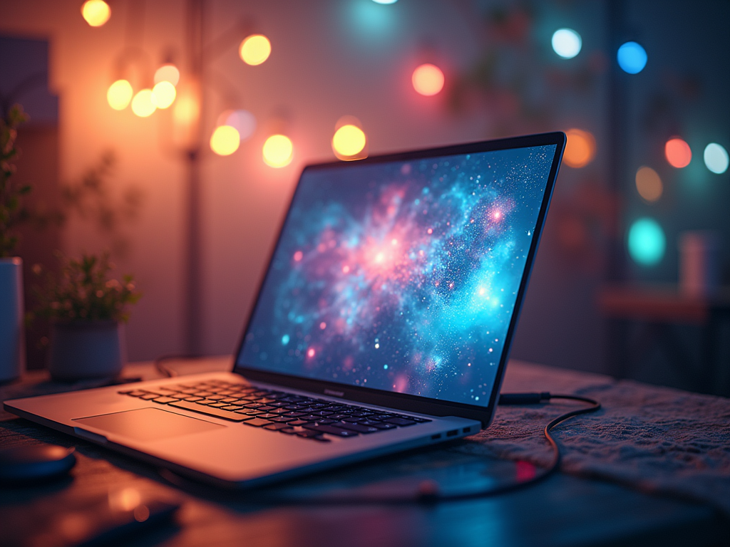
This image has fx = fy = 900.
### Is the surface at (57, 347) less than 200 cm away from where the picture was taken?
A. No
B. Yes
B. Yes

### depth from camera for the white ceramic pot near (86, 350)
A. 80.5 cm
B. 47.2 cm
A. 80.5 cm

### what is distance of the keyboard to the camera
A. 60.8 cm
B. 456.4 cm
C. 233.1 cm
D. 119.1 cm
A. 60.8 cm

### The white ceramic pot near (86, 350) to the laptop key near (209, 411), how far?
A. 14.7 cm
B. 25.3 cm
B. 25.3 cm

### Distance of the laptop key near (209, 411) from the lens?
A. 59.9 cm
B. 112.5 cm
A. 59.9 cm

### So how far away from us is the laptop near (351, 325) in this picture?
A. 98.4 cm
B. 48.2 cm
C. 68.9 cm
C. 68.9 cm

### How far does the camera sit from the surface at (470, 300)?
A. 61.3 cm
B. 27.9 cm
A. 61.3 cm

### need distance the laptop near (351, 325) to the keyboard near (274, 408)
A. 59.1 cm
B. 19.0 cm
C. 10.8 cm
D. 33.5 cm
C. 10.8 cm

